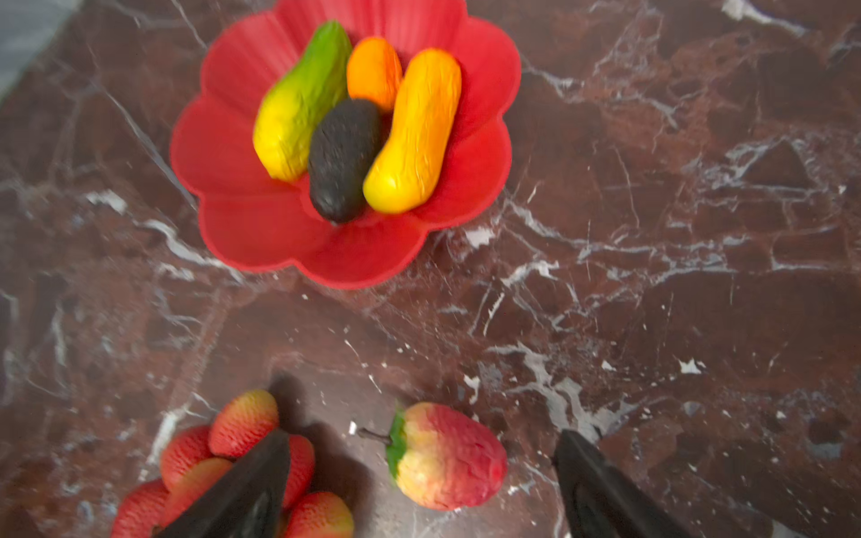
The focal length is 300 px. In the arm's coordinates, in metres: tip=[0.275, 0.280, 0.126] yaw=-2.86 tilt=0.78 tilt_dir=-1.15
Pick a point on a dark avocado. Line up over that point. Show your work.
Dark avocado: at (345, 139)
Going straight down, the gripper lands at: (435, 411)
Offset right in the picture ~ -0.059 m
Offset up in the picture ~ 0.166 m
Picture right, in the arm's axes = (cos(yaw), sin(yaw)) = (cos(-2.86), sin(-2.86)) = (-0.961, -0.278)
Picture up, in the arm's axes = (-sin(yaw), cos(yaw)) = (0.278, -0.961)
Move = offset right * picture right + offset up * picture up = -0.059 * (-0.961, -0.278) + 0.166 * (0.278, -0.961) = (0.103, -0.143) m
Target = tip + move = (0.275, 0.280) + (0.103, -0.143) = (0.378, 0.137) m
Length of the move = sqrt(0.103**2 + (-0.143)**2) = 0.176 m
Already lined up (within 0.02 m)? 0.176 >= 0.02, so no
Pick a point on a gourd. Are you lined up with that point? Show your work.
Gourd: at (402, 178)
Going straight down, the gripper lands at: (435, 411)
Offset right in the picture ~ -0.020 m
Offset up in the picture ~ 0.138 m
Picture right, in the arm's axes = (cos(yaw), sin(yaw)) = (cos(-2.86), sin(-2.86)) = (-0.961, -0.278)
Picture up, in the arm's axes = (-sin(yaw), cos(yaw)) = (0.278, -0.961)
Move = offset right * picture right + offset up * picture up = -0.020 * (-0.961, -0.278) + 0.138 * (0.278, -0.961) = (0.058, -0.127) m
Target = tip + move = (0.275, 0.280) + (0.058, -0.127) = (0.333, 0.153) m
Length of the move = sqrt(0.058**2 + (-0.127)**2) = 0.140 m
Lined up (within 0.02 m)? 0.140 >= 0.02, so no
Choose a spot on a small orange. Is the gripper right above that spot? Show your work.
Small orange: at (375, 73)
Going straight down, the gripper lands at: (435, 411)
Offset right in the picture ~ -0.041 m
Offset up in the picture ~ 0.224 m
Picture right, in the arm's axes = (cos(yaw), sin(yaw)) = (cos(-2.86), sin(-2.86)) = (-0.961, -0.278)
Picture up, in the arm's axes = (-sin(yaw), cos(yaw)) = (0.278, -0.961)
Move = offset right * picture right + offset up * picture up = -0.041 * (-0.961, -0.278) + 0.224 * (0.278, -0.961) = (0.102, -0.204) m
Target = tip + move = (0.275, 0.280) + (0.102, -0.204) = (0.377, 0.076) m
Length of the move = sqrt(0.102**2 + (-0.204)**2) = 0.228 m
Lined up (within 0.02 m)? 0.228 >= 0.02, so no
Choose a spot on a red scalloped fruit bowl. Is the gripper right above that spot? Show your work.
Red scalloped fruit bowl: at (264, 230)
Going straight down, the gripper lands at: (435, 411)
Offset right in the picture ~ -0.124 m
Offset up in the picture ~ 0.113 m
Picture right, in the arm's axes = (cos(yaw), sin(yaw)) = (cos(-2.86), sin(-2.86)) = (-0.961, -0.278)
Picture up, in the arm's axes = (-sin(yaw), cos(yaw)) = (0.278, -0.961)
Move = offset right * picture right + offset up * picture up = -0.124 * (-0.961, -0.278) + 0.113 * (0.278, -0.961) = (0.151, -0.074) m
Target = tip + move = (0.275, 0.280) + (0.151, -0.074) = (0.426, 0.206) m
Length of the move = sqrt(0.151**2 + (-0.074)**2) = 0.168 m
Lined up (within 0.02 m)? 0.168 >= 0.02, so no
